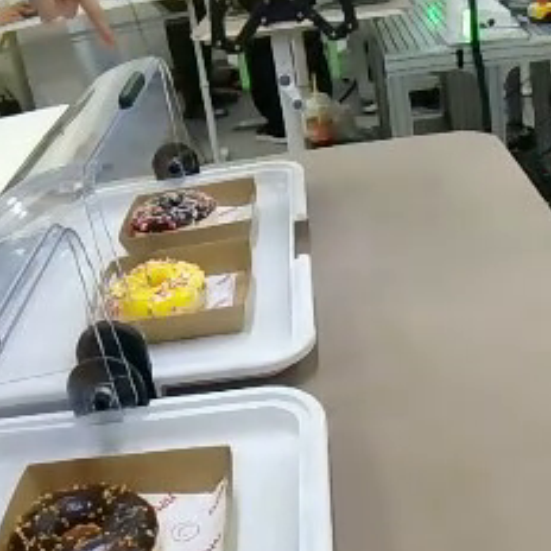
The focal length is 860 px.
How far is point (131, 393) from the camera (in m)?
0.60
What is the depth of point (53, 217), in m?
0.55
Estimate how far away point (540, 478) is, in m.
0.52
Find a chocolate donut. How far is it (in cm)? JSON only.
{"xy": [84, 545], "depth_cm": 49.2}
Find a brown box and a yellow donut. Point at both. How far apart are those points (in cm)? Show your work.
Brown box: at (191, 469), depth ≈ 55.1 cm
Yellow donut: at (157, 286), depth ≈ 76.0 cm
Offset in the image plane ≈ 14.2 cm
Depth offset = 76.0 - 55.1 = 20.9 cm
Distance = √(offset in the image plane² + depth offset²) = √(14.2² + 20.9²) = 25.3 cm
